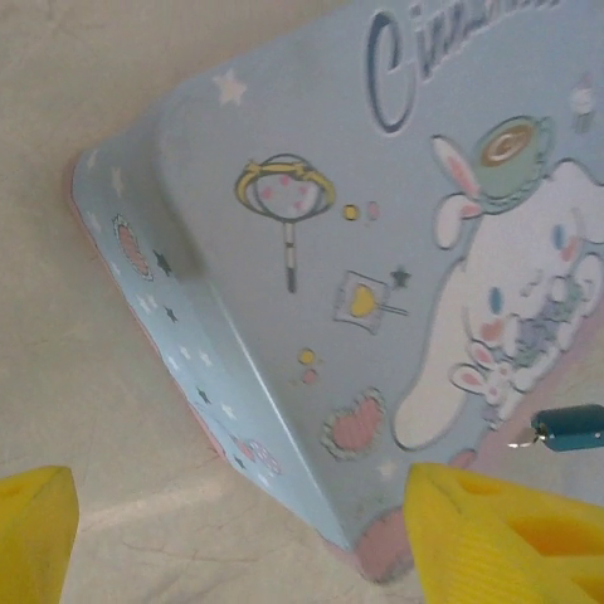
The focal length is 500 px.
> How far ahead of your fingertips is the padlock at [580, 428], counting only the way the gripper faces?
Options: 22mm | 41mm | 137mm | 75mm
75mm
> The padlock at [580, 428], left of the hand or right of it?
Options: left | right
right
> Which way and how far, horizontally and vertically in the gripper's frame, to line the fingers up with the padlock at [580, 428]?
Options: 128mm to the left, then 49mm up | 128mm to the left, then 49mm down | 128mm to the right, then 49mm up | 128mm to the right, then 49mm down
128mm to the right, then 49mm down
